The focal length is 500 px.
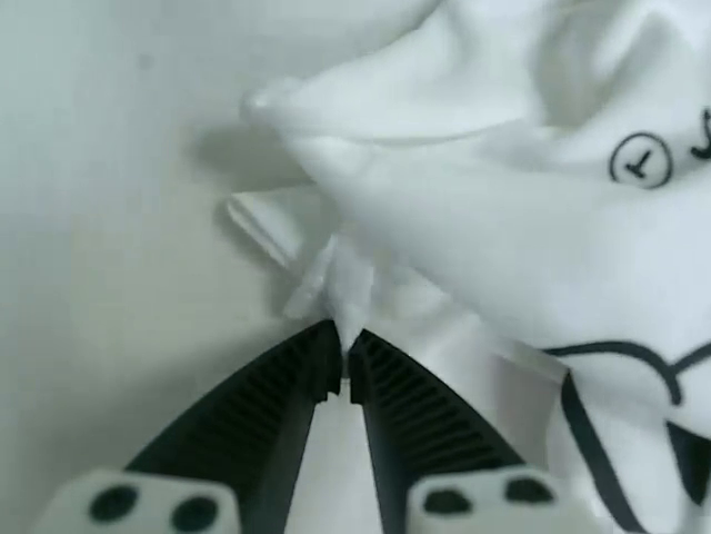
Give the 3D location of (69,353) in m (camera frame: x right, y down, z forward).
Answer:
(-0.075, 0.022, 0.127)

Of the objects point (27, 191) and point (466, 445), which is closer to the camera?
point (466, 445)

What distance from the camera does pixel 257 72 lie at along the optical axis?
126mm

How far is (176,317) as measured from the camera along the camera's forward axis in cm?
12.7

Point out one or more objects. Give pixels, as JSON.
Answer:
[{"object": "white shirt", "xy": [478, 221]}]

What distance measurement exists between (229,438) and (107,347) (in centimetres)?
4.8

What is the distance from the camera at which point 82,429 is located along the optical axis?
0.414ft

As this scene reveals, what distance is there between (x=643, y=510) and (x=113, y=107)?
17.8 centimetres

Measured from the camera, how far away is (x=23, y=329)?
4.97 inches

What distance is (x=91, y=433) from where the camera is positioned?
0.414 ft

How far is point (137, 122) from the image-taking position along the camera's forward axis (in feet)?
0.415

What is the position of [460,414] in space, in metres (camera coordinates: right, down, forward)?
(0.021, 0.032, 0.110)

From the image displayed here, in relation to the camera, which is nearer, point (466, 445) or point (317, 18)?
point (466, 445)

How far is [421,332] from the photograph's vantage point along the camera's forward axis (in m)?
0.148

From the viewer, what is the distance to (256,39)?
4.88 inches

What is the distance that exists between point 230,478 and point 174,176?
7.5 cm

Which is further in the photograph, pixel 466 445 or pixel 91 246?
pixel 91 246
